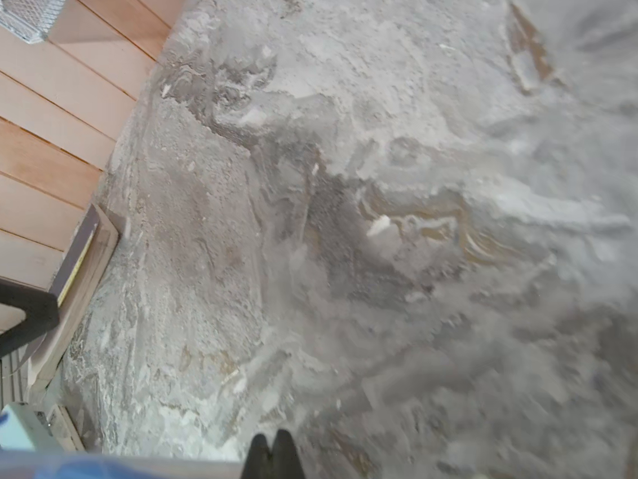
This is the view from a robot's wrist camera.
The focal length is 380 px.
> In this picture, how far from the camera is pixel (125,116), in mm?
approximately 564 mm
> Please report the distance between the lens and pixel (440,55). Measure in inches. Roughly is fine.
approximately 8 in
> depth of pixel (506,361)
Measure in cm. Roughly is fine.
approximately 14 cm
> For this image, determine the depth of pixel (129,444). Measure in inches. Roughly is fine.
approximately 10 in
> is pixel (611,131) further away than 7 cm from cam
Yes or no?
yes
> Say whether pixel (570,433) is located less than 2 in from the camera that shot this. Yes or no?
no
